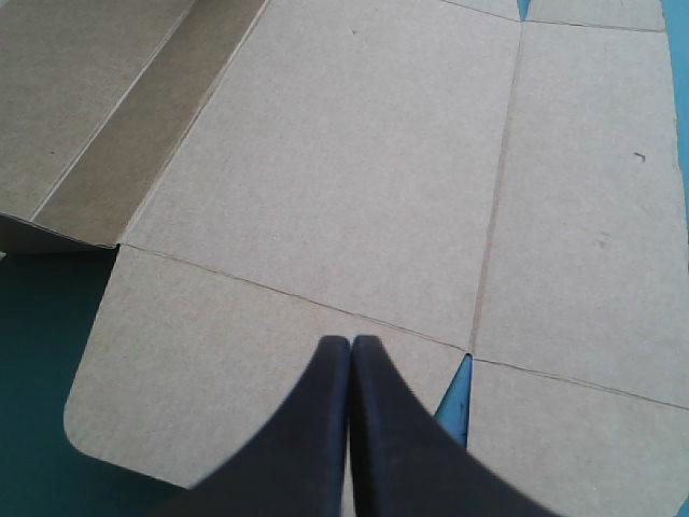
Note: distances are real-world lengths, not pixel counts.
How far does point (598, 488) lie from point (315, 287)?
15.7 centimetres

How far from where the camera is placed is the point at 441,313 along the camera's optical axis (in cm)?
27.5

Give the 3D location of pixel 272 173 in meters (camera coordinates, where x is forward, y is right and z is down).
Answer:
(0.336, -0.045, -0.038)

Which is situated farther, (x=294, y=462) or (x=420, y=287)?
(x=420, y=287)

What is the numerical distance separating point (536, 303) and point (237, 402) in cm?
15.7

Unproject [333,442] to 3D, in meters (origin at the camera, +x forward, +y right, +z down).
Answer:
(0.077, -0.001, 0.030)

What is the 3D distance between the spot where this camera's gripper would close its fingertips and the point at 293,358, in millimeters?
149

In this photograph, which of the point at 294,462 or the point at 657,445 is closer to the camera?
the point at 294,462

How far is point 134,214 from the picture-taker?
1.016 ft

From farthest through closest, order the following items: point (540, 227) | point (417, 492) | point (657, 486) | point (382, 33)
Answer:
1. point (382, 33)
2. point (540, 227)
3. point (657, 486)
4. point (417, 492)

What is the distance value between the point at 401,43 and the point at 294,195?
161mm

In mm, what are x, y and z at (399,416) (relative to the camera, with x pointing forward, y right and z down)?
(85, 9, 29)

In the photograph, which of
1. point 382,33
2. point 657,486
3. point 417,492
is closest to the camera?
point 417,492

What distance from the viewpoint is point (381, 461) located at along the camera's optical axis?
7.2 centimetres

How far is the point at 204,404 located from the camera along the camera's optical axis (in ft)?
0.837

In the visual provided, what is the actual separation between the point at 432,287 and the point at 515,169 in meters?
0.097

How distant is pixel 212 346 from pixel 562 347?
17.3cm

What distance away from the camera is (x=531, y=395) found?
0.813ft

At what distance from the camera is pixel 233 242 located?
0.307 metres

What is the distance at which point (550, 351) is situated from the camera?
0.847 ft

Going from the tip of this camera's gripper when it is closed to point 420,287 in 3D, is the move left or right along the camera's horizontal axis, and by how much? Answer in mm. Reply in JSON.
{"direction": "right", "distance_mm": 40}

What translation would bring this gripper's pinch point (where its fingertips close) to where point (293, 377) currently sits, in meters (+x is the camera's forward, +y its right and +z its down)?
(0.138, -0.026, 0.038)

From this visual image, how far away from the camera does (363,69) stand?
390 millimetres

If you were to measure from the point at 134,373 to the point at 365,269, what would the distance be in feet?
0.423

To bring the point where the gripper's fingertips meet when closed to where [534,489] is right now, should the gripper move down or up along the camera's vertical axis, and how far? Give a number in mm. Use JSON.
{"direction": "down", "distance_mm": 76}

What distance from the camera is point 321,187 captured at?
12.90 inches

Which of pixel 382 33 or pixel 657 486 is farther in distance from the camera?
pixel 382 33
